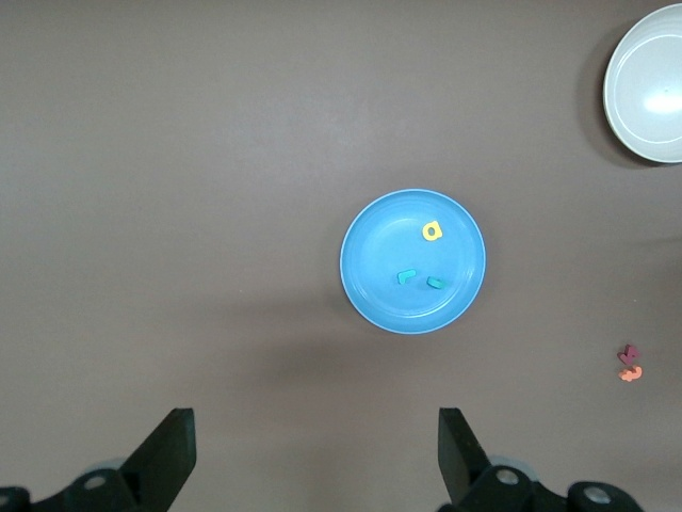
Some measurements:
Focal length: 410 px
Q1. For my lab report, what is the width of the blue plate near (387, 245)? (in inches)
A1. 7.8 in

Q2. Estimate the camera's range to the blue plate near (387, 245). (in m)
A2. 0.567 m

